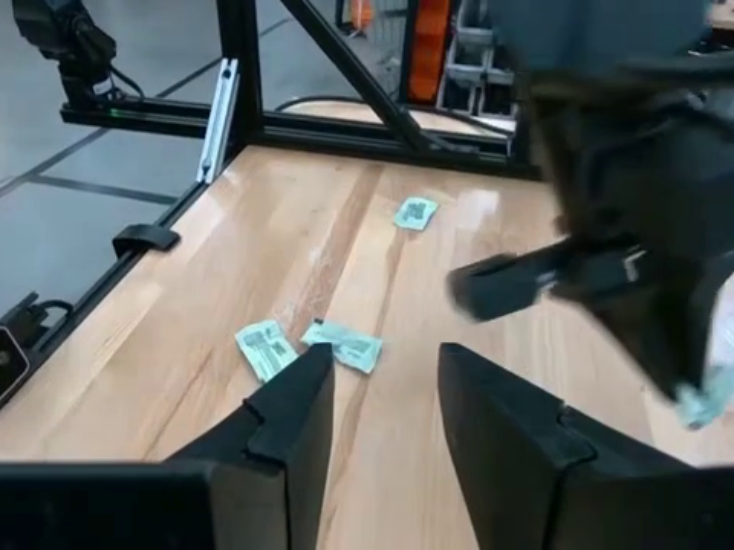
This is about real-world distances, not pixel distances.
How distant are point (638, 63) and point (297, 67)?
329.1cm

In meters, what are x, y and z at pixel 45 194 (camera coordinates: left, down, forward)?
(1.448, -0.362, 2.130)

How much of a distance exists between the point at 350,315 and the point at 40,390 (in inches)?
9.08

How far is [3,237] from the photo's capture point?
1.871 metres

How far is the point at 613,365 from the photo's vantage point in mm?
376

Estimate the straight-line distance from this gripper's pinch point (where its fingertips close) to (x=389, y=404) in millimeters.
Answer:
238

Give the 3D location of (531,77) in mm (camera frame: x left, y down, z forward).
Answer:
(-54, -65, 166)

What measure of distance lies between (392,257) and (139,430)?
260mm

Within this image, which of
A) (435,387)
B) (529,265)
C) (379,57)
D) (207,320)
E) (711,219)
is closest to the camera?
(711,219)

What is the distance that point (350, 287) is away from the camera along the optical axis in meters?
0.431

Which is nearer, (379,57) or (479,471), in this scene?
(479,471)

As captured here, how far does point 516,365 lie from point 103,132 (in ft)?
9.618

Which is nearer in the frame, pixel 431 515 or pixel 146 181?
pixel 431 515

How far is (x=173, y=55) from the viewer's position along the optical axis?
318.3 centimetres

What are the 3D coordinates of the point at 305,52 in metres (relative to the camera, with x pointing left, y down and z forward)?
(0.435, -1.553, 3.434)

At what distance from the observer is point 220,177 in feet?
1.887

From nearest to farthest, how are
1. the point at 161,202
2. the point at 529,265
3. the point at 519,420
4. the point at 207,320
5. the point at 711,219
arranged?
1. the point at 519,420
2. the point at 711,219
3. the point at 529,265
4. the point at 207,320
5. the point at 161,202

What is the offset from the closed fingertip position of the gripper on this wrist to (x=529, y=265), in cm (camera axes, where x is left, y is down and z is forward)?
(-7.2, -2.4, 12.8)

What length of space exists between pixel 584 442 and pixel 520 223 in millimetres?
484

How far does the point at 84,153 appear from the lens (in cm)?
246.8

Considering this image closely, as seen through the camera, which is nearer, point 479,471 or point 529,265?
point 479,471

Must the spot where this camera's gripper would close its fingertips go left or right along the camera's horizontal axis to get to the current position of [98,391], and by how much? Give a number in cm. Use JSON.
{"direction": "left", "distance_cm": 18.9}

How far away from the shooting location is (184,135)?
26.03 inches

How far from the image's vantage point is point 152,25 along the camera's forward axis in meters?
3.705

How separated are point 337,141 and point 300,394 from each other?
0.579 metres

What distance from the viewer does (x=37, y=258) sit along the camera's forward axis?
1.767 metres

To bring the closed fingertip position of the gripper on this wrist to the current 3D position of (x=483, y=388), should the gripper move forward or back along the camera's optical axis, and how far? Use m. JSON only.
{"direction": "back", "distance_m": 0.028}
